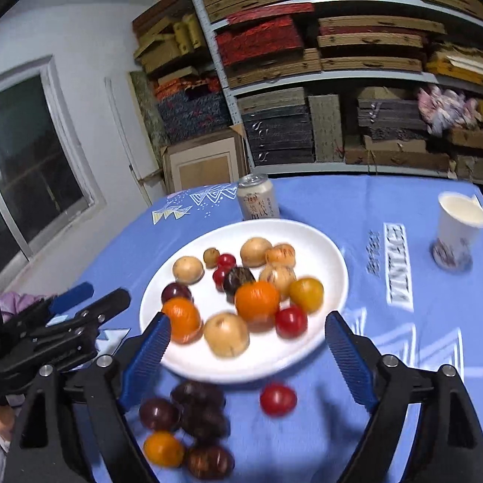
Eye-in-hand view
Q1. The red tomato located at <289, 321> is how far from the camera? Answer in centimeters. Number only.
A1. 20.5

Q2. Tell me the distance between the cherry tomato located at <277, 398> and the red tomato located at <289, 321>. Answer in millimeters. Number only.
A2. 74

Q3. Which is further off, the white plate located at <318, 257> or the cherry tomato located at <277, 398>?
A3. white plate

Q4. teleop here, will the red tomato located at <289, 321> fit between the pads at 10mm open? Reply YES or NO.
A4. NO.

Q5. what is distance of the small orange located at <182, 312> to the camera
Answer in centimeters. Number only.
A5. 22.5

